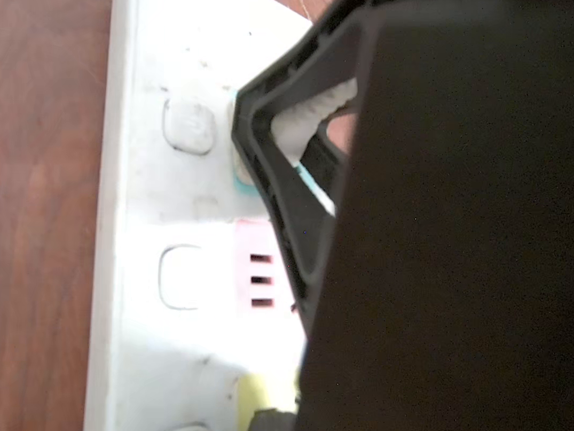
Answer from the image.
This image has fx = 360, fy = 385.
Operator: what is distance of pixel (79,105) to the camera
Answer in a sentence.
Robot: That's 11.2 centimetres.
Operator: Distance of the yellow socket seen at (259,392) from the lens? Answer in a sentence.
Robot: The yellow socket seen at (259,392) sits about 10.3 centimetres away.
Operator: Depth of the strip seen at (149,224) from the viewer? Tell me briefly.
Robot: 9.2 centimetres or so.
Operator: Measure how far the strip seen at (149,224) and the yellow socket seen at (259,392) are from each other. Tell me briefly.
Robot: Best guess: 5.4 centimetres.
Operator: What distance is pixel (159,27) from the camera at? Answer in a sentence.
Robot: It's 10.3 centimetres away.
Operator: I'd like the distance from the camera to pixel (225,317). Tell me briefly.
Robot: About 10.0 centimetres from the camera.
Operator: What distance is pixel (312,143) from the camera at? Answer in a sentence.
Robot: That's 10.8 centimetres.
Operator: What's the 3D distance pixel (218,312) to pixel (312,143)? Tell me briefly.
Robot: Roughly 5.3 centimetres.
